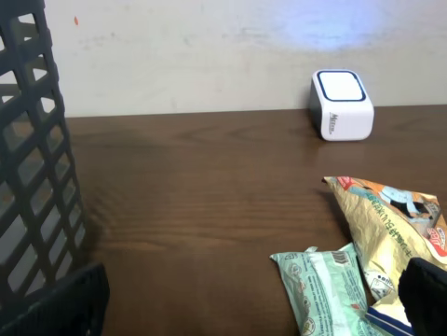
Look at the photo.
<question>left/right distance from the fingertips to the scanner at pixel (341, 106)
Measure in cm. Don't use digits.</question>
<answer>right fourteen centimetres</answer>
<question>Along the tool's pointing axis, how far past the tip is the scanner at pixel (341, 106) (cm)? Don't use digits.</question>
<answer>forty centimetres</answer>
